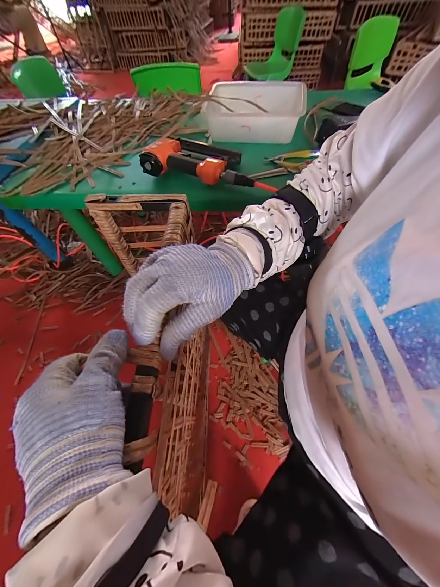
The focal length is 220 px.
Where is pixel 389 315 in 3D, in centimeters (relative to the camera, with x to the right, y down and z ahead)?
(12.3, 1.6, 15.9)

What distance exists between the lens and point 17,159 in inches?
26.66

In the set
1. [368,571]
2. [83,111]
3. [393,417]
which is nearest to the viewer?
[393,417]

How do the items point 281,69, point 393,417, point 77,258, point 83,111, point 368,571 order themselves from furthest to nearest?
point 281,69
point 77,258
point 83,111
point 368,571
point 393,417

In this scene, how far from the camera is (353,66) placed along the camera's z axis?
129.9cm

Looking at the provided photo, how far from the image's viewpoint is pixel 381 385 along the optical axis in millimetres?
154

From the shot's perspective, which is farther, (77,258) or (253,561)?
(77,258)

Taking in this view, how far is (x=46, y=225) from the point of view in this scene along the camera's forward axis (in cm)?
127.5

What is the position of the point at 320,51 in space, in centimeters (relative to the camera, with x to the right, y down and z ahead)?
(85.2, -205.3, 185.9)

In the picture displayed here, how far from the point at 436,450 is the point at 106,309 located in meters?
1.090

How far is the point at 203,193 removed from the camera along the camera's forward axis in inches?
21.68

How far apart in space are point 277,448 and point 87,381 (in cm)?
79.8

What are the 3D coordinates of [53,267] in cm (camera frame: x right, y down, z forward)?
(-85.1, -13.0, 111.9)

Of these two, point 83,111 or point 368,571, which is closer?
point 368,571

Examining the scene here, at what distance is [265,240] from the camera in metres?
0.227

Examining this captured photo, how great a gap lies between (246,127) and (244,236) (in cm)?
57.4

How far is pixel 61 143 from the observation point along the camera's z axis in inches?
28.00

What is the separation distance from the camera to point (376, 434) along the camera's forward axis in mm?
147

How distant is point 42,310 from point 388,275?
1.296m

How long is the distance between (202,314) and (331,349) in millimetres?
120

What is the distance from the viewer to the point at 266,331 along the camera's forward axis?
450mm

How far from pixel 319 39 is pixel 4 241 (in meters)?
2.760

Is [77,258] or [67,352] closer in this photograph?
[67,352]
